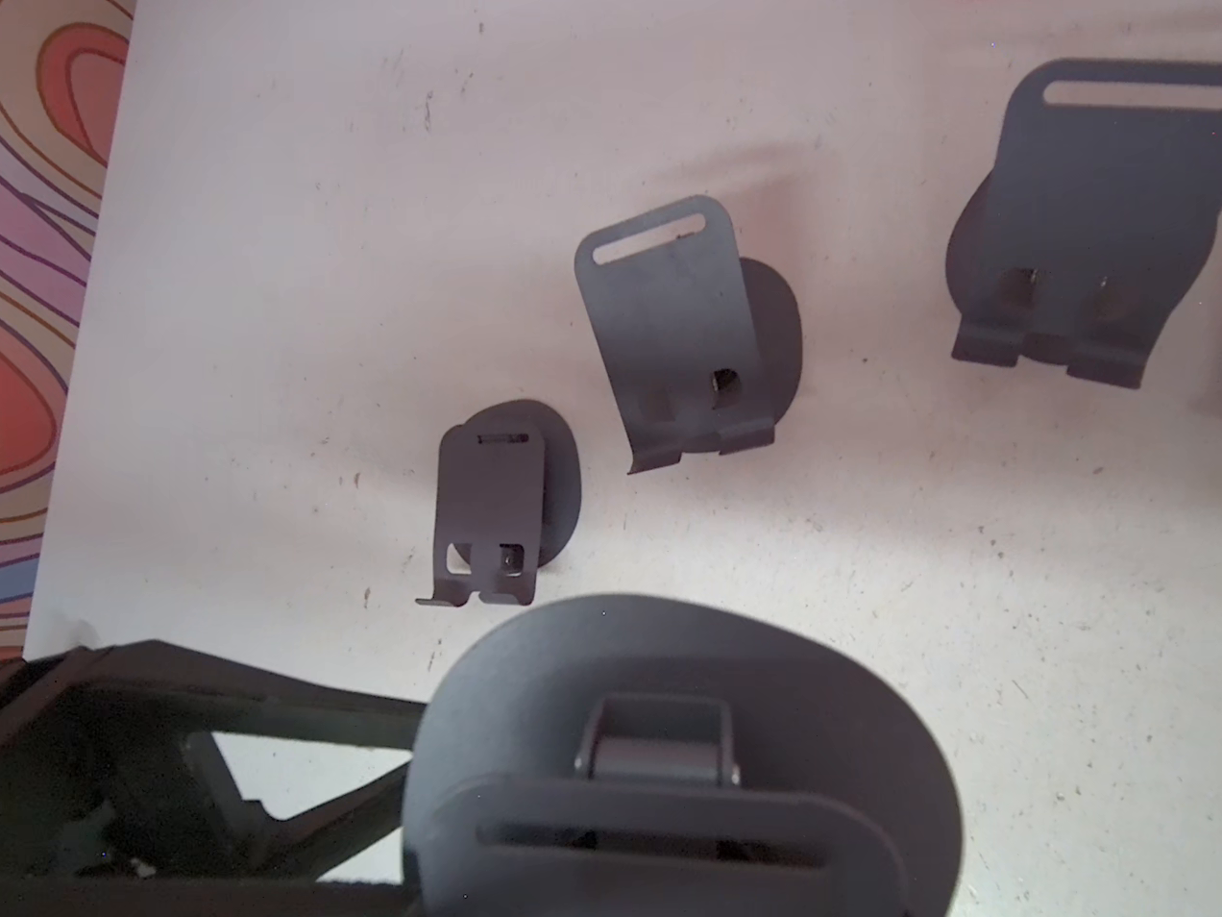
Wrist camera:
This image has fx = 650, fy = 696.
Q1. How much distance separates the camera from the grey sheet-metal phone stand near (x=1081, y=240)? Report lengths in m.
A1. 0.200 metres

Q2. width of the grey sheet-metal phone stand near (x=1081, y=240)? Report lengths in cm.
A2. 6.5 centimetres

